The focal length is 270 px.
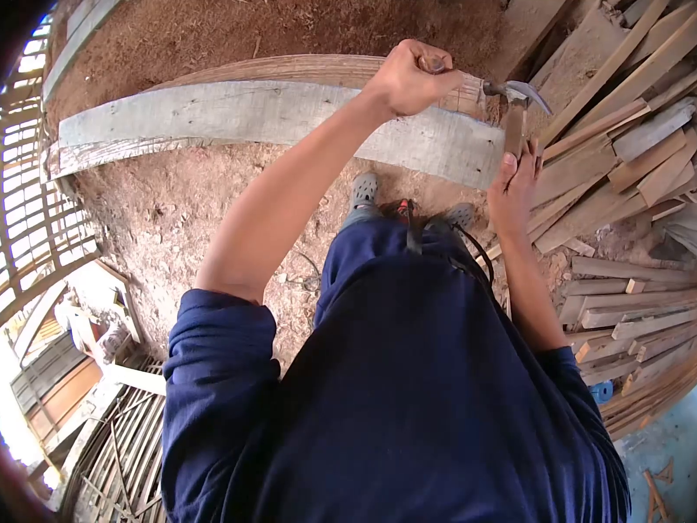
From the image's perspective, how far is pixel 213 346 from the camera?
18.4 centimetres

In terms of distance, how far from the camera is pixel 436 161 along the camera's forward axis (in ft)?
1.265

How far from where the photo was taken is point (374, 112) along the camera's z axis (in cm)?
24.5

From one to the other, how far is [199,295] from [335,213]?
47.07 inches

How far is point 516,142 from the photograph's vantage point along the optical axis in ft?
0.963

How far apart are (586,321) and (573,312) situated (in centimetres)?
12.6

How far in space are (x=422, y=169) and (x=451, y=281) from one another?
19.2cm

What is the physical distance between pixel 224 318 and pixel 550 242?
164.4 centimetres

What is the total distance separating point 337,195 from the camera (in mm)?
1323

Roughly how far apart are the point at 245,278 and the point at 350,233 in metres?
0.292

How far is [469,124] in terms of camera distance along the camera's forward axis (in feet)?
1.129

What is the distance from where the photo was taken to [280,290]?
62.97 inches

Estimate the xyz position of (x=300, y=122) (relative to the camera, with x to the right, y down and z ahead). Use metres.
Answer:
(-0.083, -0.226, 0.395)

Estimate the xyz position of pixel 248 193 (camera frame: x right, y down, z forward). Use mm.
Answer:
(-100, -67, 248)

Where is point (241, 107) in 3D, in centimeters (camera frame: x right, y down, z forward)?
(-19.6, -26.9, 39.2)

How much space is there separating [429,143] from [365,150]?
102 mm

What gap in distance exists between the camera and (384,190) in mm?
1289

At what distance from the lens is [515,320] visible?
0.352 meters
